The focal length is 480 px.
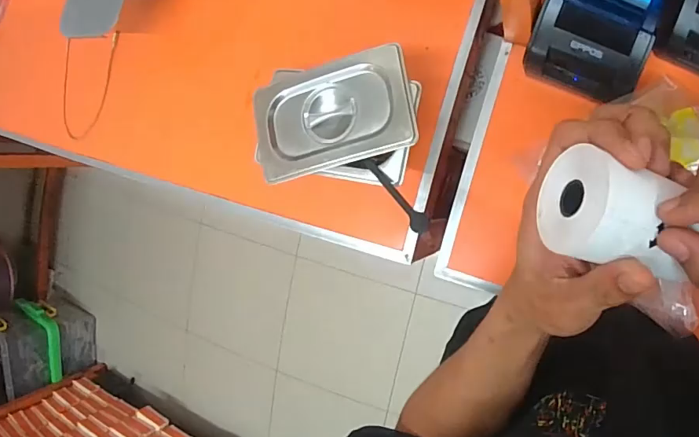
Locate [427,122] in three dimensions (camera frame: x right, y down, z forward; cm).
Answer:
(9.1, -11.6, 56.9)

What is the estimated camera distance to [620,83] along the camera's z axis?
0.46m

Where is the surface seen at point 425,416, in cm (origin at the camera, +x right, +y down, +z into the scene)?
(5.5, 15.5, 35.3)

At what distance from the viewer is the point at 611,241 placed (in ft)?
0.57

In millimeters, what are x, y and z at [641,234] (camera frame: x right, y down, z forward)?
(119, 6, 172)

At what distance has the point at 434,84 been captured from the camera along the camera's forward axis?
56.4 centimetres

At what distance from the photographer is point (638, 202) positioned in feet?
0.56

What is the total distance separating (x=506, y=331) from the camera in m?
0.28

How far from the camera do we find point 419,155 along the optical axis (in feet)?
1.86

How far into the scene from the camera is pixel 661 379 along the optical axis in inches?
10.68

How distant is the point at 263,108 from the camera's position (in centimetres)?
53.4

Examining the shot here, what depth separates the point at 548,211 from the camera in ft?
0.67
